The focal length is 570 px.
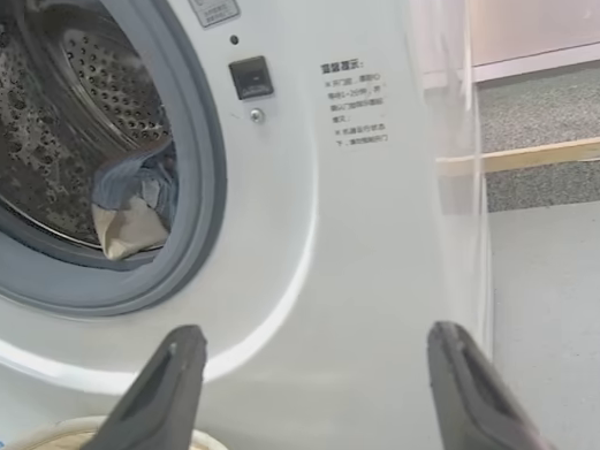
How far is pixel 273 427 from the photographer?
1.597ft

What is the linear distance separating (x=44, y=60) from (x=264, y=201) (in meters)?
0.538

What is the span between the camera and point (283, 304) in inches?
16.43

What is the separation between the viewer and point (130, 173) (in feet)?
1.853

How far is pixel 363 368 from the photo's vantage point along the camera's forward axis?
0.425 metres

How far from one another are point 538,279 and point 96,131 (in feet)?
2.281

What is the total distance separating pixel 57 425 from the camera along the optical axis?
1.806 feet

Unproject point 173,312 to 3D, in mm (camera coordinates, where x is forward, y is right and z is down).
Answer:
(479, -108, 75)

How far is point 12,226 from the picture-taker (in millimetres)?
561

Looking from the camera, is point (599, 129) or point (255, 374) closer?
point (255, 374)

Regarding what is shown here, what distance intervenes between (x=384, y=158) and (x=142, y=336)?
11.41 inches

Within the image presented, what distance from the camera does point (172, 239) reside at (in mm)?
434

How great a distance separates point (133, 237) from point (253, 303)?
0.181 m

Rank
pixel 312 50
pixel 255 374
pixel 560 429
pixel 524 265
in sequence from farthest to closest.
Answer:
1. pixel 524 265
2. pixel 560 429
3. pixel 255 374
4. pixel 312 50

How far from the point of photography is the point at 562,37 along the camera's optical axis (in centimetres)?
116.7

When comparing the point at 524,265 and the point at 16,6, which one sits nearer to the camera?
the point at 16,6

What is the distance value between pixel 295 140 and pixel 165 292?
18.5cm

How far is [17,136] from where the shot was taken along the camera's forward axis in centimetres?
74.3

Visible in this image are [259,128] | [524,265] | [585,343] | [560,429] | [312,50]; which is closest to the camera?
[312,50]

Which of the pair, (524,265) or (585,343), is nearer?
(585,343)

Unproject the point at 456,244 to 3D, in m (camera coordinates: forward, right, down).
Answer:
(0.394, 0.109, 0.014)

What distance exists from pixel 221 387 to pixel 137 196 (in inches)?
8.55

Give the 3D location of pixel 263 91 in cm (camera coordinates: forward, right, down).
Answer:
(34.8, -2.3, -8.0)
